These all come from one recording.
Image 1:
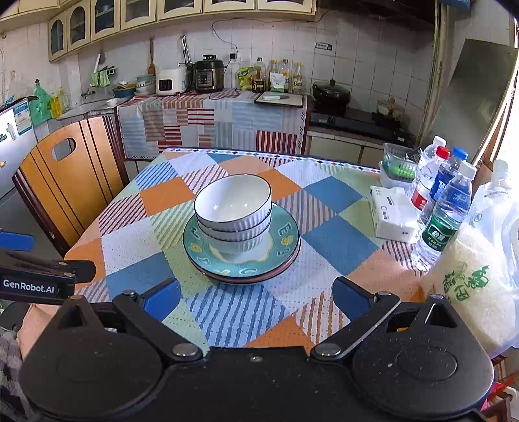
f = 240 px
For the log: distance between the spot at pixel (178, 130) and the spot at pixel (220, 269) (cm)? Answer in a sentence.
It's about 137.5 cm.

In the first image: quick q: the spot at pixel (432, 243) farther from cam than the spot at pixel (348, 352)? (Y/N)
Y

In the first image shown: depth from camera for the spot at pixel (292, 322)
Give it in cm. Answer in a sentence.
Its depth is about 33.1 cm.

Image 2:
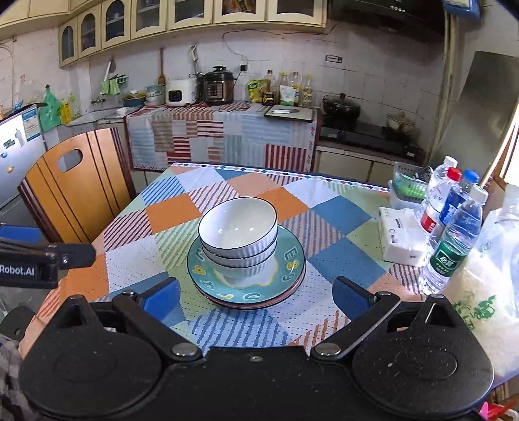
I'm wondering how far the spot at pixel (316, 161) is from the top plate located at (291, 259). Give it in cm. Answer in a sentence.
It comes to 112.4 cm.

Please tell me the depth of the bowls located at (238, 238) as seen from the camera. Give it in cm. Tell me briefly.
34.8 cm.

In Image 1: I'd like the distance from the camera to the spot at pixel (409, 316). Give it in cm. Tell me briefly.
Maybe 7.5 cm.

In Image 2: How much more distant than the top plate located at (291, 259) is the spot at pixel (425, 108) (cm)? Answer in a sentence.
The gap is 92.8 cm.

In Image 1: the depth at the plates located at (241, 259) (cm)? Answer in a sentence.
The depth is 39.2 cm.

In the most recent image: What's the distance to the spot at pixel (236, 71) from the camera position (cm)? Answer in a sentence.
The camera is 158.0 cm from the spot at pixel (236, 71).

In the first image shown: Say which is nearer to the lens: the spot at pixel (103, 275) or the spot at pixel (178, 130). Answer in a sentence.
It looks like the spot at pixel (103, 275) is nearer.

